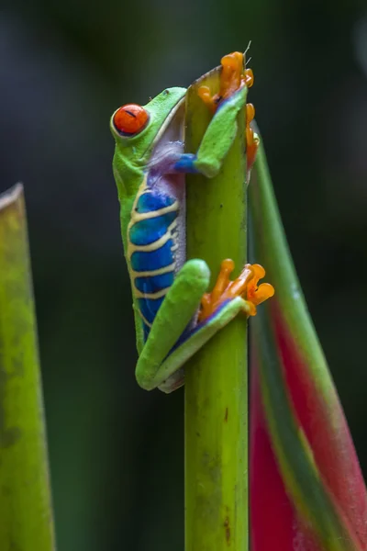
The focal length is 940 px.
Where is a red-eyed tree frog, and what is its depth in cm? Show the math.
Position in the image: (166, 226)
Endpoints: (169, 391), (180, 88)
Span in the image = sqrt((180 - 169)**2 + (391 - 88)**2) = 303 px
Actual span ~ 5.3 cm
Distance = focal length * actual span / span in the image = 940 * 5.3 / 303 = 16.4 cm
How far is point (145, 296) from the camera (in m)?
0.169
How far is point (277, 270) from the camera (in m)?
0.138
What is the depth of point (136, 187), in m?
0.173
